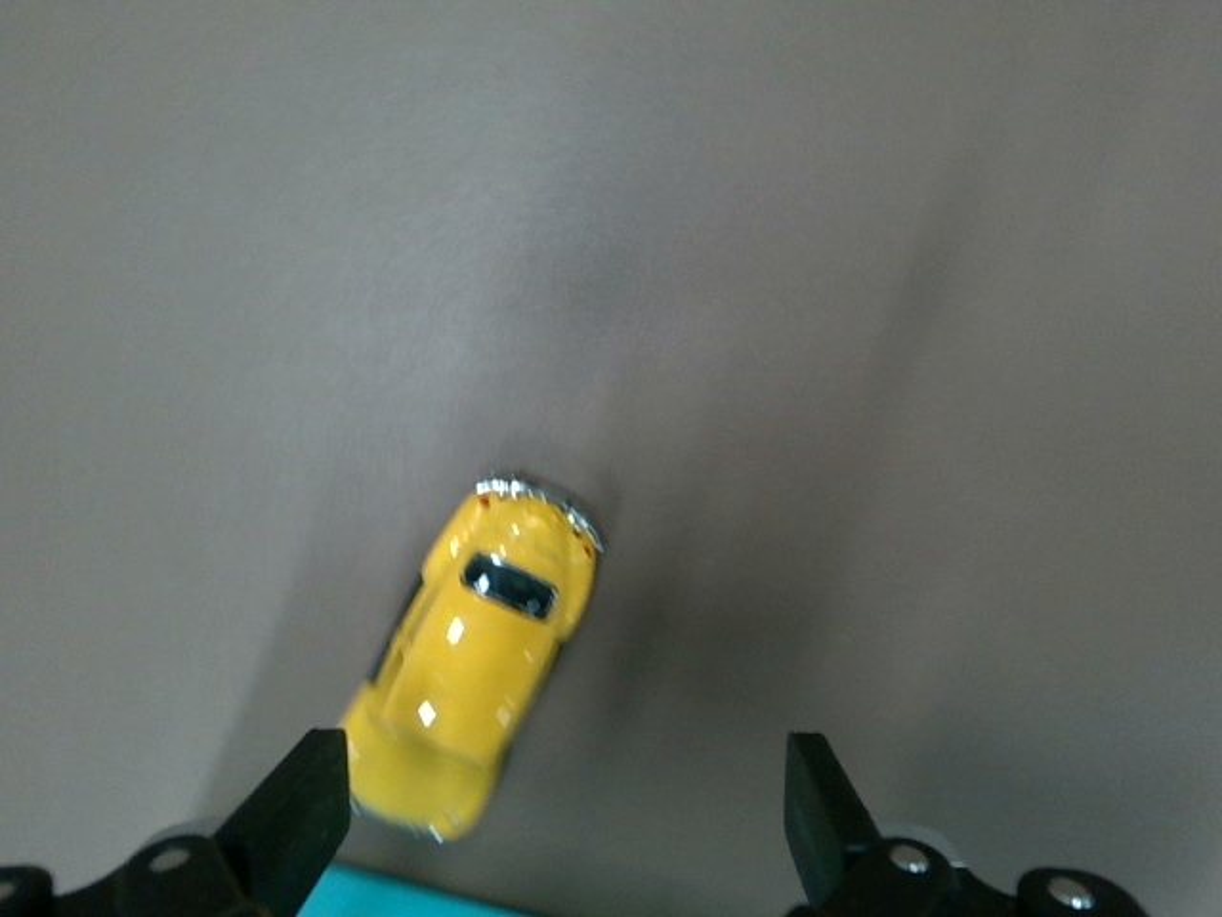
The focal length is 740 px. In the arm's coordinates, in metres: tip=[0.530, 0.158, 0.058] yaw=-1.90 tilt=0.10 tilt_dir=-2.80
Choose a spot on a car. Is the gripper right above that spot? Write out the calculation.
Car: pixel (472, 654)
Spot straight below the gripper: (570, 650)
Offset right in the image: about -0.023 m
Offset up in the image: about 0.014 m
Image right, in the arm's axes = (cos(yaw), sin(yaw)) = (cos(-1.90), sin(-1.90)) = (-0.323, -0.946)
Image up, in the arm's axes = (-sin(yaw), cos(yaw)) = (0.946, -0.323)
Move = offset right * image right + offset up * image up = -0.023 * (-0.323, -0.946) + 0.014 * (0.946, -0.323) = (0.021, 0.017) m
Target = tip + move = (0.530, 0.158) + (0.021, 0.017) = (0.551, 0.175) m
Distance to move = sqrt(0.021^2 + 0.017^2) = 0.027 m
Lined up (within 0.02 m)? 0.027 >= 0.02, so no
